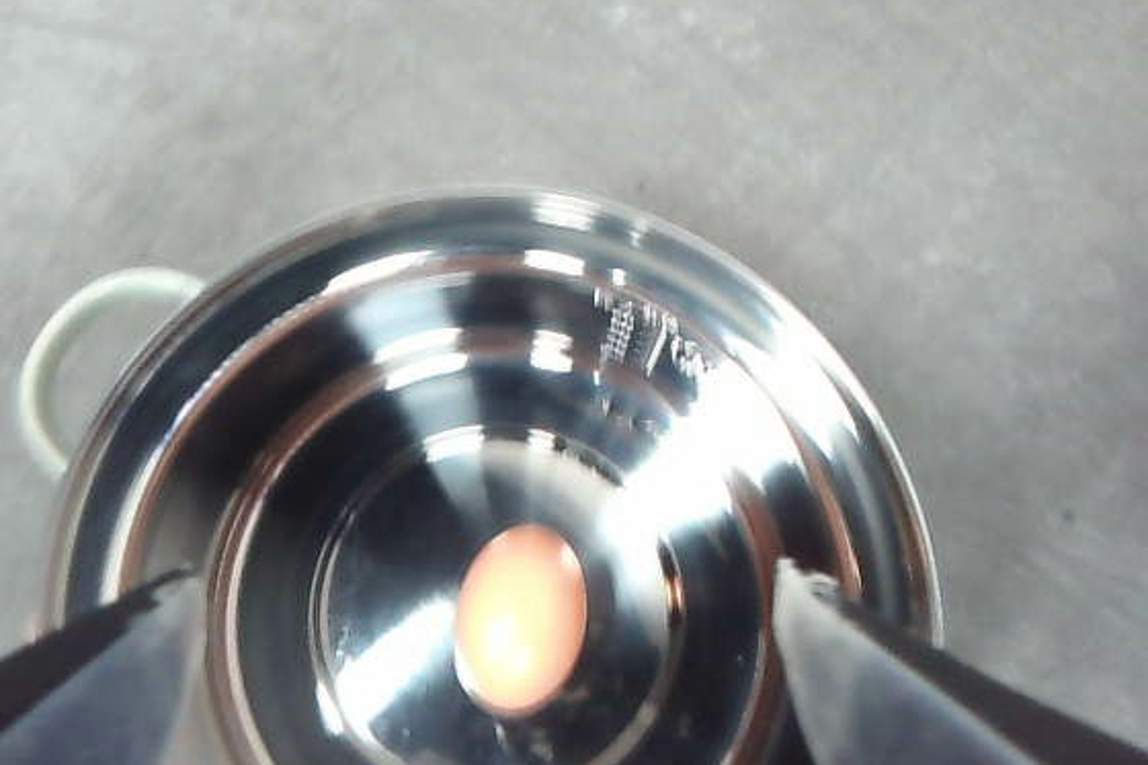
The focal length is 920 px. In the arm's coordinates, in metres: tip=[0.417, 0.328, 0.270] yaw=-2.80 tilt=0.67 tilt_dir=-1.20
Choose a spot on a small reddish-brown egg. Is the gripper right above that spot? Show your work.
Small reddish-brown egg: at (521, 618)
Spot straight below the gripper: (512, 653)
Offset right in the image ≈ 0.003 m
Offset up in the image ≈ 0.012 m
Image right, in the arm's axes = (cos(yaw), sin(yaw)) = (cos(-2.80), sin(-2.80)) = (-0.942, -0.335)
Image up, in the arm's axes = (-sin(yaw), cos(yaw)) = (0.335, -0.942)
Move = offset right · image right + offset up · image up = 0.003 · (-0.942, -0.335) + 0.012 · (0.335, -0.942) = (0.001, -0.012) m
Goal = tip + move = (0.417, 0.328) + (0.001, -0.012) = (0.418, 0.316) m
Distance to move = √(0.001² + (-0.012)²) = 0.012 m
Lined up (within 0.02 m)? 0.012 < 0.02, so yes
